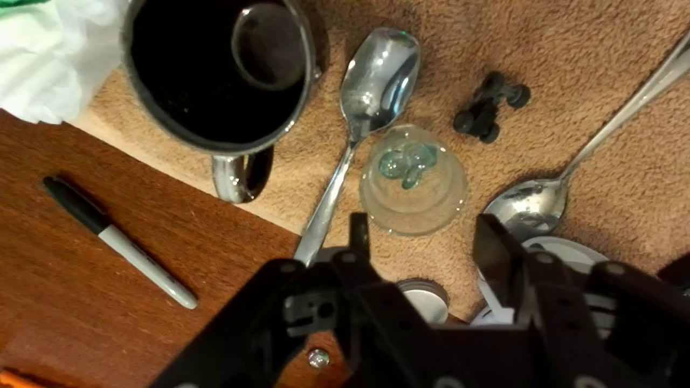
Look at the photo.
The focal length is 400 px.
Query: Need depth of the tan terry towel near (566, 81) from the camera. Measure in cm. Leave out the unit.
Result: 22.1
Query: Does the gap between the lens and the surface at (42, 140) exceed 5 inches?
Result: yes
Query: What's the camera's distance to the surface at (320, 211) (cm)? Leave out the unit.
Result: 26.2
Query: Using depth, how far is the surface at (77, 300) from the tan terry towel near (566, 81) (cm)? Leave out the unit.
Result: 38.8
